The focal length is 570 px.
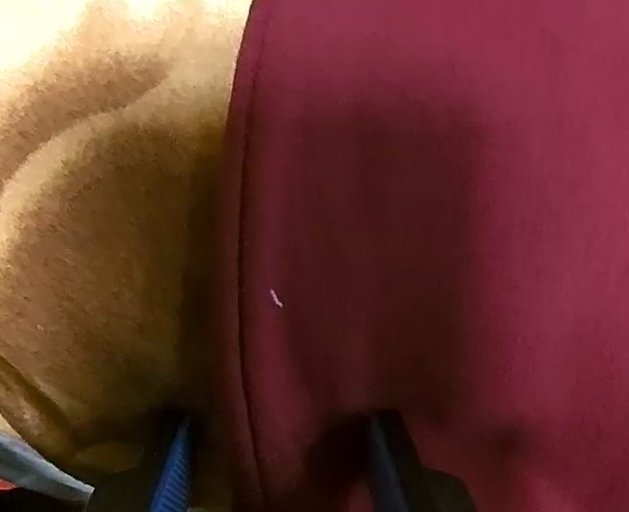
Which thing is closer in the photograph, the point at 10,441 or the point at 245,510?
the point at 245,510

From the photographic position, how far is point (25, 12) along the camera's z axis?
10.3 cm

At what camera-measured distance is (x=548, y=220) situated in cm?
11.0

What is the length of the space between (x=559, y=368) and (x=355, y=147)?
0.062 m

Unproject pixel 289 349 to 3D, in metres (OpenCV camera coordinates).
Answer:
(-0.004, 0.017, 0.104)

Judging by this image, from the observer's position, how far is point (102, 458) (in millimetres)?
118

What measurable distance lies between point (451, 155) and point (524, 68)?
1.17 inches

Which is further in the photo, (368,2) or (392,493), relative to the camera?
(368,2)

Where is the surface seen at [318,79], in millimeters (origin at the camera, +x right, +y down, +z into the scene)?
(1, -34, 106)

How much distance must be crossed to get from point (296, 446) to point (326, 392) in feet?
0.040

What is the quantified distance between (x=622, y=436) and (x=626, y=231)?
0.155ft

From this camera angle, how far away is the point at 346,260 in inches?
4.16

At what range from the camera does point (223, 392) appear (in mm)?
102

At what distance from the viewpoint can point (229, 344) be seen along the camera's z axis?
10.1 centimetres

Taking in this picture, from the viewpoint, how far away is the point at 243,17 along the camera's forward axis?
0.372ft

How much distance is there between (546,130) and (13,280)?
0.115m

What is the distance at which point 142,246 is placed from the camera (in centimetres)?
10.6

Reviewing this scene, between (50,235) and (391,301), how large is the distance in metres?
0.067

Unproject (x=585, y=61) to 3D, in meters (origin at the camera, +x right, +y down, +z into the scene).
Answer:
(0.065, -0.047, 0.120)

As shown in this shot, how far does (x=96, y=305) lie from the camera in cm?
10.5

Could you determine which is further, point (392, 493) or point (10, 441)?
point (10, 441)
